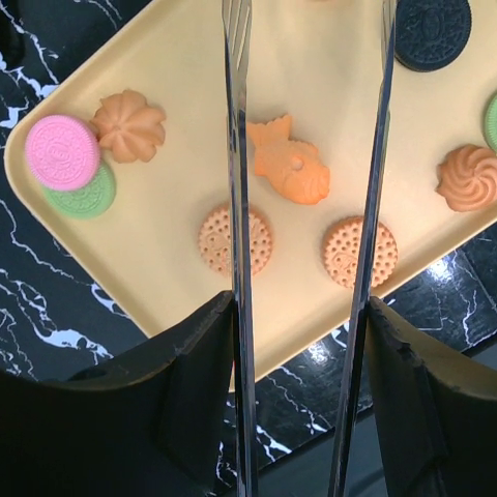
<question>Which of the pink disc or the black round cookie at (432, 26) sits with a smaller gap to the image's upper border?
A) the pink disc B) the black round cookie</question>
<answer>B) the black round cookie</answer>
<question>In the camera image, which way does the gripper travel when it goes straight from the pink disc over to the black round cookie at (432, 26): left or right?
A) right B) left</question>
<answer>A) right</answer>
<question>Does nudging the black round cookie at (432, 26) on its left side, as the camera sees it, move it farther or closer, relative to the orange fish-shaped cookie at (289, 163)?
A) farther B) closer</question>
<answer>A) farther</answer>
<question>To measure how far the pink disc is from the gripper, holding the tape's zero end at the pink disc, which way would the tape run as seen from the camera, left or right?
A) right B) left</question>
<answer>A) right</answer>
